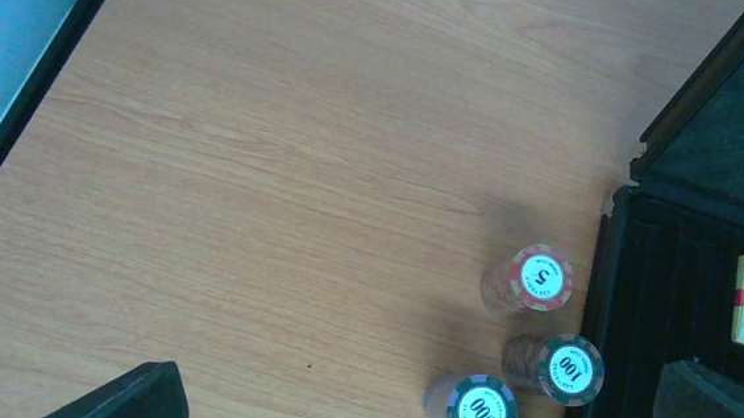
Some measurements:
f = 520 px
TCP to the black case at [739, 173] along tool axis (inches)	10.2
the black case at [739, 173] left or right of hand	right
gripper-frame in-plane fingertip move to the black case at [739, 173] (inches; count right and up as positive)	[8.7, -2.2]
